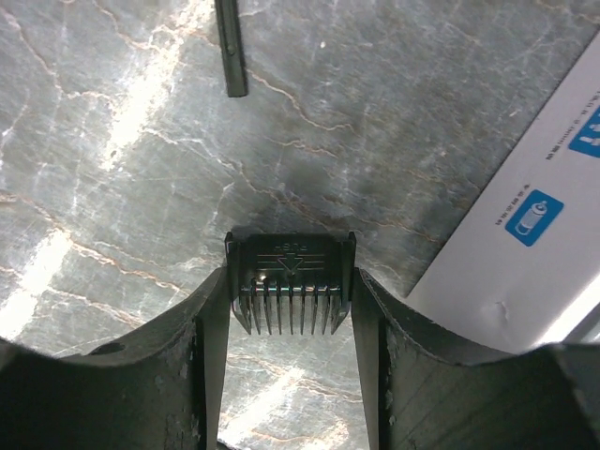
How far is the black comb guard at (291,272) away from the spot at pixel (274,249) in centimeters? 1.1
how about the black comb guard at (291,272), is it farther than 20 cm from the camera Nope.
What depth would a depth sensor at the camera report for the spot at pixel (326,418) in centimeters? 19.3
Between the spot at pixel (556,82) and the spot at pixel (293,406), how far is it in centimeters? 18.1
